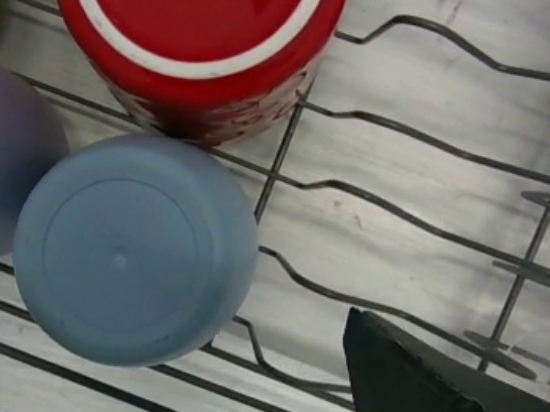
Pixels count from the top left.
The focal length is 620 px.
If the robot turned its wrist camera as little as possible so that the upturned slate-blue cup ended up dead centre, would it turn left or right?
Left.
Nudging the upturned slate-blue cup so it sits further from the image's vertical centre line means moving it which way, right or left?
Left.
